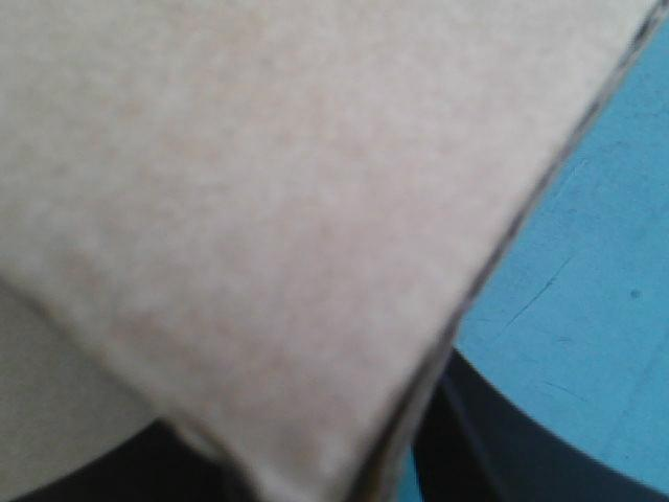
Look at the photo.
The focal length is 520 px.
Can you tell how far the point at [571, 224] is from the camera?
roughly 9.8 inches
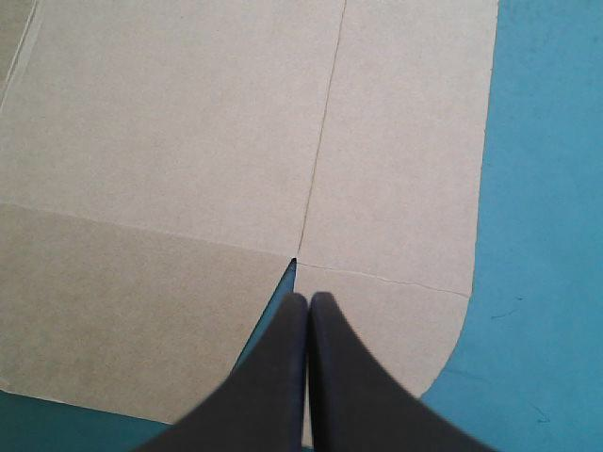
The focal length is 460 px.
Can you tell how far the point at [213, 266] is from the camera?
roughly 10.3 inches
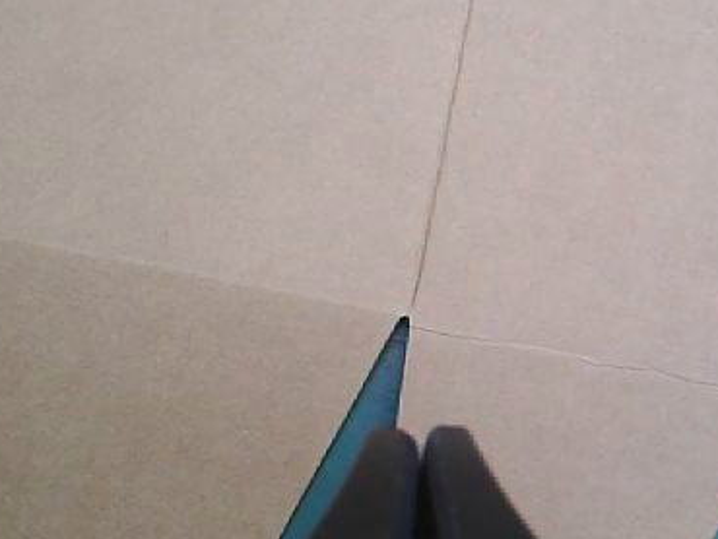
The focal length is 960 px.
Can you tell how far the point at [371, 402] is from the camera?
roughly 10.2 inches
